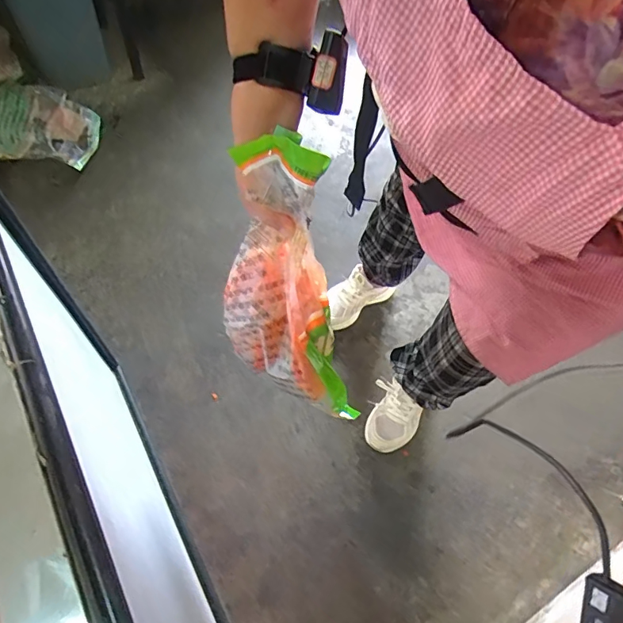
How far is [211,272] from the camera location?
1.243 meters

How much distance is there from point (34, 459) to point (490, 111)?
0.341 m

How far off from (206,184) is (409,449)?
950 mm

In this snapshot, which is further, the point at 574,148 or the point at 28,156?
the point at 28,156

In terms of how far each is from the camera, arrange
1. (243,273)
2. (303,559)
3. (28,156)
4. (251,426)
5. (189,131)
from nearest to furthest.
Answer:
1. (243,273)
2. (303,559)
3. (251,426)
4. (28,156)
5. (189,131)

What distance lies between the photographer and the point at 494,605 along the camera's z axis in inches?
35.39

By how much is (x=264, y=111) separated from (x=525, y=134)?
279 millimetres

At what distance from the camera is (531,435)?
1.088 meters

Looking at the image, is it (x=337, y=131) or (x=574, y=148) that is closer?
(x=574, y=148)

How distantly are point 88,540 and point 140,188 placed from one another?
127.8cm

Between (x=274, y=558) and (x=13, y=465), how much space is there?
74.0 centimetres

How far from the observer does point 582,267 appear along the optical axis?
492 millimetres

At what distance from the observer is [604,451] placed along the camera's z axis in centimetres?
105.6

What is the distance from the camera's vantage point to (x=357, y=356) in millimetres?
1159

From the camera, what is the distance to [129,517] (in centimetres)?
72.4

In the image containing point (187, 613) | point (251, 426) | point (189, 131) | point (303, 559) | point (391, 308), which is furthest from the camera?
point (189, 131)

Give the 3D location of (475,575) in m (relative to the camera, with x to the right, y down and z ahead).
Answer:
(0.327, 0.529, 0.923)

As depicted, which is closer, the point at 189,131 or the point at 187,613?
the point at 187,613

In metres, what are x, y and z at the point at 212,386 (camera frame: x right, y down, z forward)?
(-0.234, 0.176, 1.084)

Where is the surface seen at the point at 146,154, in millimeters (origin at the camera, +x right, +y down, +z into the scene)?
(-522, -494, 1458)

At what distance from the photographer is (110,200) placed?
1.361 m

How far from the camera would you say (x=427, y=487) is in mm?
995

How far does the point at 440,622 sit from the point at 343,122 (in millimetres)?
1418
